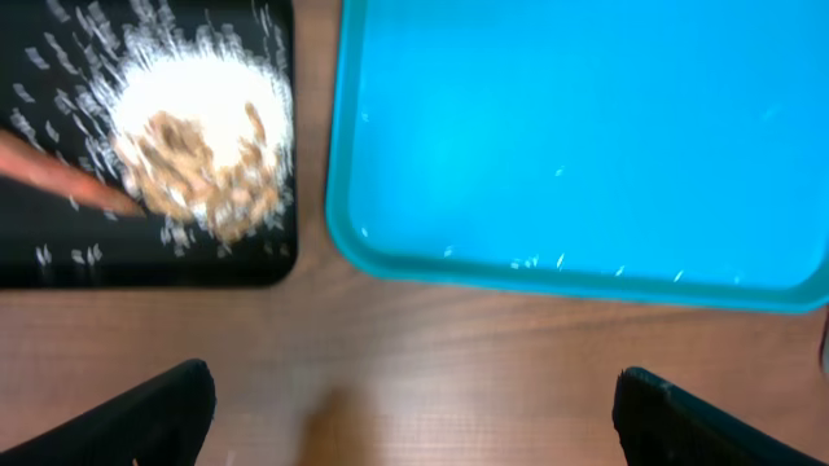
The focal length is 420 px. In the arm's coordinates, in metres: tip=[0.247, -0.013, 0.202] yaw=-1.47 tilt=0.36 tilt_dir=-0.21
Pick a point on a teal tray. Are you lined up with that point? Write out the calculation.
Teal tray: at (579, 141)
Spot straight below the gripper: (381, 248)
Gap right in the image ≈ 0.143 m
Gap up in the image ≈ 0.078 m
Image right, in the arm's axes = (cos(yaw), sin(yaw)) = (cos(-1.47), sin(-1.47)) = (0.101, -0.995)
Image up, in the arm's axes = (-sin(yaw), cos(yaw)) = (0.995, 0.101)
Move = gap right × image right + gap up × image up = 0.143 × (0.101, -0.995) + 0.078 × (0.995, 0.101) = (0.092, -0.134) m
New position = tip + move = (0.247, -0.013) + (0.092, -0.134) = (0.339, -0.147) m
Distance to move = √(0.092² + (-0.134)²) = 0.163 m
Lined up (within 0.02 m)? 0.163 ≥ 0.02, so no
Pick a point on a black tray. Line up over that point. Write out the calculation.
Black tray: at (42, 220)
Spot straight below the gripper: (381, 248)
Gap right in the image ≈ -0.222 m
Gap up in the image ≈ 0.020 m
Image right, in the arm's axes = (cos(yaw), sin(yaw)) = (cos(-1.47), sin(-1.47)) = (0.101, -0.995)
Image up, in the arm's axes = (-sin(yaw), cos(yaw)) = (0.995, 0.101)
Move = gap right × image right + gap up × image up = -0.222 × (0.101, -0.995) + 0.020 × (0.995, 0.101) = (-0.003, 0.223) m
New position = tip + move = (0.247, -0.013) + (-0.003, 0.223) = (0.244, 0.210) m
Distance to move = √((-0.003)² + 0.223²) = 0.223 m
Lined up before moving (within 0.02 m)? 0.223 ≥ 0.02, so no
